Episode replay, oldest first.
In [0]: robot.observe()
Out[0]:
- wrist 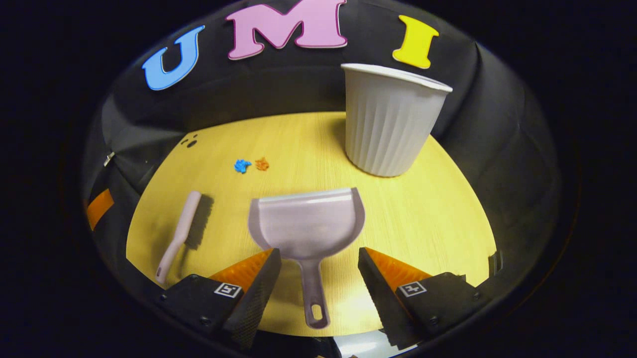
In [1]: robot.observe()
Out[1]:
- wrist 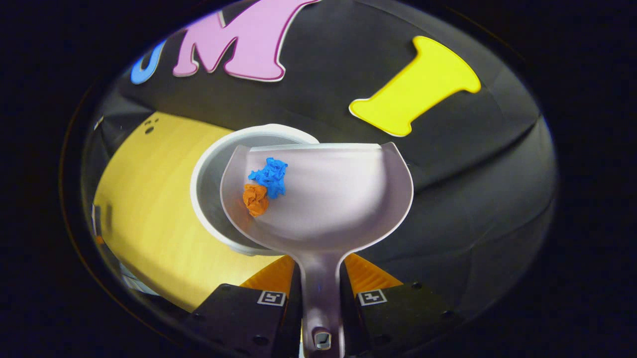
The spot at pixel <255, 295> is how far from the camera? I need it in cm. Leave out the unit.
5.9
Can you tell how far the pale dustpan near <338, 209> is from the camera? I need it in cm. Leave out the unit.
15.8
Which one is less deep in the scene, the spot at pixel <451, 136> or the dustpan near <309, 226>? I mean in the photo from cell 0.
dustpan near <309, 226>
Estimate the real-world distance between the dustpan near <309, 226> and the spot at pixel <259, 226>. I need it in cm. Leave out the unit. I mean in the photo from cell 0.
8.9
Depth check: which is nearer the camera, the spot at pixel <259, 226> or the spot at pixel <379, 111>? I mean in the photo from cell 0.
spot at pixel <379, 111>
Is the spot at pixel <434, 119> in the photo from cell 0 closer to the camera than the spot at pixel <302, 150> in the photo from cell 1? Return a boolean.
False
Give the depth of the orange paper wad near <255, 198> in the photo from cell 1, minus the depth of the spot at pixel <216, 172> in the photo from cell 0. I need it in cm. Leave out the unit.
-20.7
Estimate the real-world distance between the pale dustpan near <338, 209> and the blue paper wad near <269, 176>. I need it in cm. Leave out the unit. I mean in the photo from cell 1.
8.2
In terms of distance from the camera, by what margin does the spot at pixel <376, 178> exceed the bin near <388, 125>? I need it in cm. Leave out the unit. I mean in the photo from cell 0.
11.1
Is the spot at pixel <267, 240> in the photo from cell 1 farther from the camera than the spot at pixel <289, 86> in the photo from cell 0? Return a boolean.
False
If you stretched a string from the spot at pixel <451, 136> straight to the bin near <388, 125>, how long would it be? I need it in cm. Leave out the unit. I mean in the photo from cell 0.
66.8
